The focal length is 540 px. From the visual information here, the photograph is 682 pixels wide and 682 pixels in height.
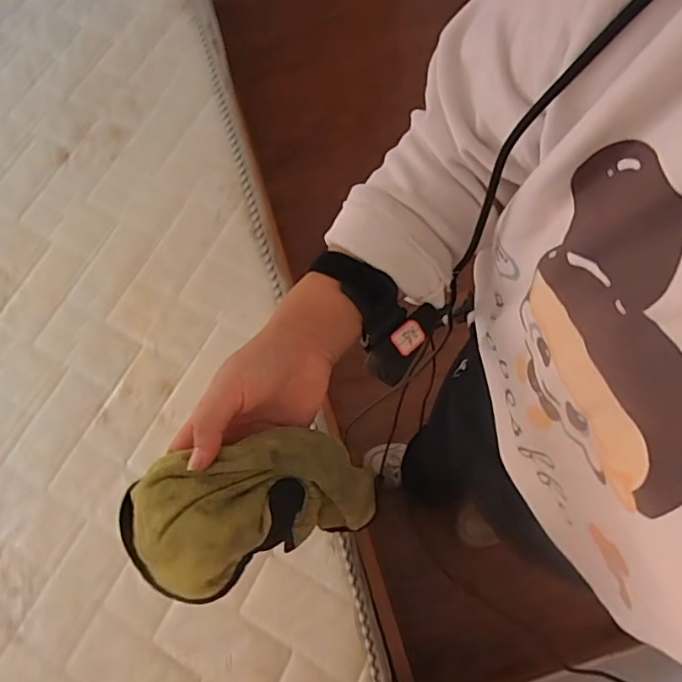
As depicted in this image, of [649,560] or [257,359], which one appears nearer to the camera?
[649,560]

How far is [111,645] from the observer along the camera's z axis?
0.87 metres

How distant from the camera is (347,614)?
33.84 inches

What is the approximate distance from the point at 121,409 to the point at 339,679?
59.2 centimetres

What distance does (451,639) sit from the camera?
1.29 meters

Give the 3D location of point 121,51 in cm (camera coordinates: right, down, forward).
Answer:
(-51.4, -67.6, 125.5)

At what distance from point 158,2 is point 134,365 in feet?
3.04

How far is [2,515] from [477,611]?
106.0 centimetres

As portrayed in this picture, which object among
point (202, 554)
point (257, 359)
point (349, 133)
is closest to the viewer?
point (202, 554)

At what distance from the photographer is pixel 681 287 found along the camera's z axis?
215 millimetres

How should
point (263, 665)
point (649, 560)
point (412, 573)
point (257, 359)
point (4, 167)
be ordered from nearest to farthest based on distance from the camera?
point (649, 560) < point (257, 359) < point (263, 665) < point (4, 167) < point (412, 573)

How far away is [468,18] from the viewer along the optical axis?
0.37 metres

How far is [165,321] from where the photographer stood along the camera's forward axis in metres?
1.06

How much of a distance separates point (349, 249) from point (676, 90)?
0.741 feet

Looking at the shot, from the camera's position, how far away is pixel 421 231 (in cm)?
39.0

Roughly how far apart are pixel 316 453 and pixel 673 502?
0.21 meters

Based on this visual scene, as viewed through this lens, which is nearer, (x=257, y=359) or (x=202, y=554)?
(x=202, y=554)

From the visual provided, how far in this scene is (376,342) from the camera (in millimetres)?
410

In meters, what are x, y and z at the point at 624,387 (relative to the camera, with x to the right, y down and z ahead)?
(0.135, 0.022, 0.257)

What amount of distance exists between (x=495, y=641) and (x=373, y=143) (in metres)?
1.55

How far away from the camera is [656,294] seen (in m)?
0.22

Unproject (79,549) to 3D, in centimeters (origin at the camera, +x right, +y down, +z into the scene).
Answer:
(-44.5, 35.4, 91.3)

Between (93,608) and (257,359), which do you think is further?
(93,608)
